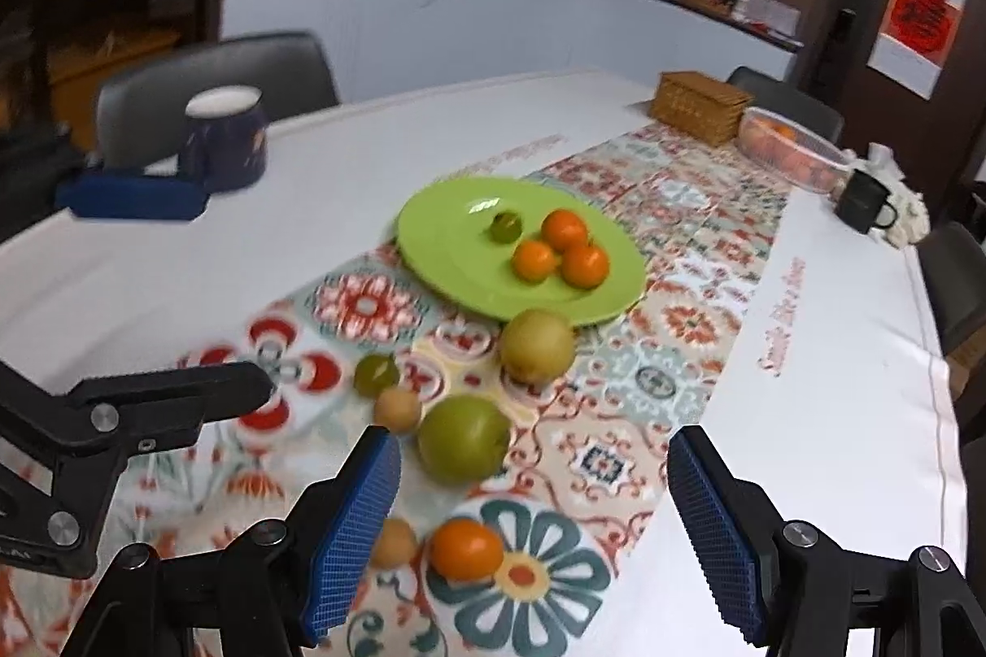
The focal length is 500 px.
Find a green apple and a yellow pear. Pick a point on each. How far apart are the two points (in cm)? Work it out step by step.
Green apple: at (464, 438), depth ≈ 24.0 cm
Yellow pear: at (537, 345), depth ≈ 31.0 cm
Difference in the image plane ≈ 5.4 cm
Depth difference = 31.0 - 24.0 = 7.0 cm
Straight-line distance = sqrt(difference in the image plane^2 + depth difference^2) = sqrt(5.4^2 + 7.0^2) = 8.8 cm
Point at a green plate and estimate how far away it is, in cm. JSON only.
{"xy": [446, 259], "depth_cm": 40.8}
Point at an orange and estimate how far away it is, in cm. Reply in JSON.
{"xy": [466, 548], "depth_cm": 20.9}
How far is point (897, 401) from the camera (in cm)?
41.5
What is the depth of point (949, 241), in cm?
70.7
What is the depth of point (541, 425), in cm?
31.0
